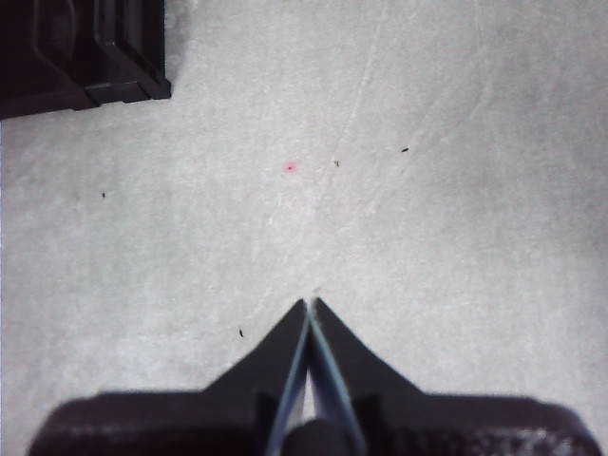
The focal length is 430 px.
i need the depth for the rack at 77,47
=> about 372 millimetres
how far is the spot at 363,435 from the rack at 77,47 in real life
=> about 417 millimetres
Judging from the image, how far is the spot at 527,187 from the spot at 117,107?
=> about 342 millimetres
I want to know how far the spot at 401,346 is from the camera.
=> about 311 millimetres
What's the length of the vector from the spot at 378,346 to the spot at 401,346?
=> about 16 millimetres
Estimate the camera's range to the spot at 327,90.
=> about 349 millimetres
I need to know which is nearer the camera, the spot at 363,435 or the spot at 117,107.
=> the spot at 363,435
